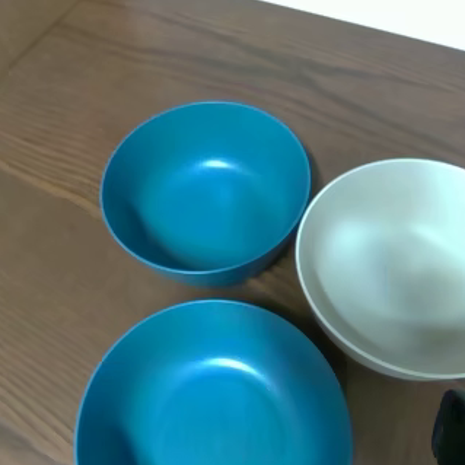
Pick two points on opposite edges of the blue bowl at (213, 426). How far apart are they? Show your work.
Physical span: about 16.8 cm
Edge pixels: (80, 406), (344, 406)
Span in the image = 344 - 80 = 264 px
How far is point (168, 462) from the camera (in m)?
0.33
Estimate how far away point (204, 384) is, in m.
0.36
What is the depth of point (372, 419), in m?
0.34
